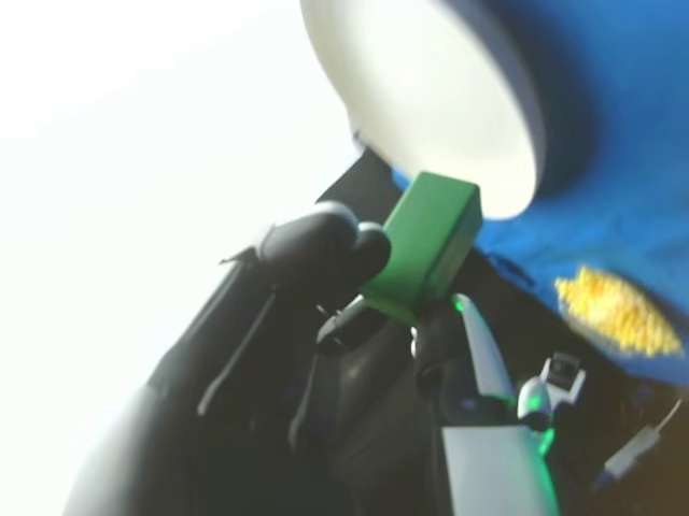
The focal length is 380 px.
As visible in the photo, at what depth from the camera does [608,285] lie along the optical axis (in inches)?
10.20

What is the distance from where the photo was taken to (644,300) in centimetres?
23.8
